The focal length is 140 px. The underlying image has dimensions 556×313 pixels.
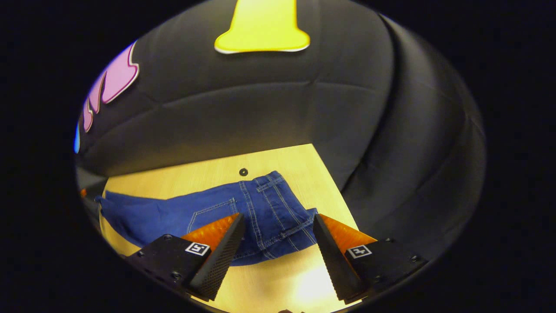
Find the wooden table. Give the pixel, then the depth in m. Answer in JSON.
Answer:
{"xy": [182, 173], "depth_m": 0.321}

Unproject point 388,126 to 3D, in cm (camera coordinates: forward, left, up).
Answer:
(34.4, -36.6, 12.7)

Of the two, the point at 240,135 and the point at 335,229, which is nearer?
the point at 335,229

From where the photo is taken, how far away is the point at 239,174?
0.319 meters

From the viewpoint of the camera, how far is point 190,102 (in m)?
0.209

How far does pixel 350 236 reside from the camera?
0.083 m

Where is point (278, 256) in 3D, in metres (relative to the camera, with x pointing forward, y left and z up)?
(0.159, 0.001, -0.161)

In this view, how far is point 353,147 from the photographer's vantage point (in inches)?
18.08

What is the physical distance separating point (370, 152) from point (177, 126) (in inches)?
23.89

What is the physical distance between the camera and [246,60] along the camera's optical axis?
0.176 metres

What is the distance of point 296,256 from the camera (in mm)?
169

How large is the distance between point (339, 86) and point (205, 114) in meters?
0.303

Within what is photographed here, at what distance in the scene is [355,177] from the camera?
0.523 metres

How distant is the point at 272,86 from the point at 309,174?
230mm

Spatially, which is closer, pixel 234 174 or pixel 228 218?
pixel 228 218

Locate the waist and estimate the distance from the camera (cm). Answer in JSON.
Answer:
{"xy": [278, 218], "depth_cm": 21.0}

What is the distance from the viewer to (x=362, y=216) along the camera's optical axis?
1.650 feet

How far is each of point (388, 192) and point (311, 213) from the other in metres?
0.392

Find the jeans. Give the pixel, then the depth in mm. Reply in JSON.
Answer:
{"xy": [209, 213], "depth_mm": 220}

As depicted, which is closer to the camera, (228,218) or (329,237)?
(329,237)
